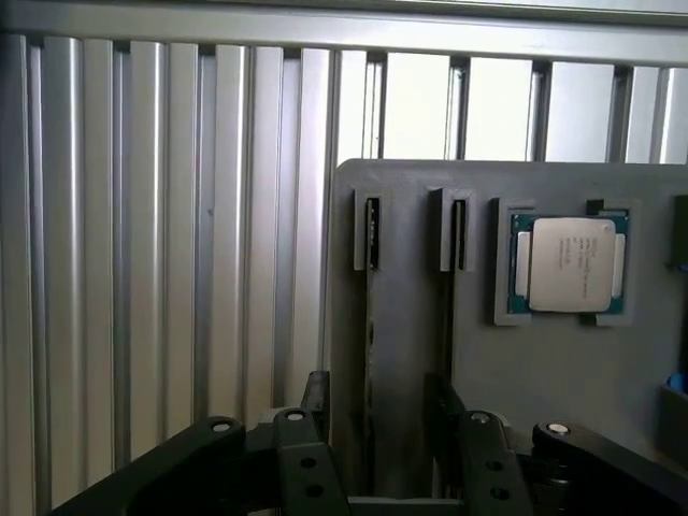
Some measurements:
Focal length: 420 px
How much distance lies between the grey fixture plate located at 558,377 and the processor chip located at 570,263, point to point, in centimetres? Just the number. 5.9
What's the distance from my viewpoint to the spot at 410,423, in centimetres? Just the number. 20.5
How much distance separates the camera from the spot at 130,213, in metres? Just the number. 0.204
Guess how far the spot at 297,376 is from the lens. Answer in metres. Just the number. 0.210
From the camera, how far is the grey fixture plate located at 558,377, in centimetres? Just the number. 20.5
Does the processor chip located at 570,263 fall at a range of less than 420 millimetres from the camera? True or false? true
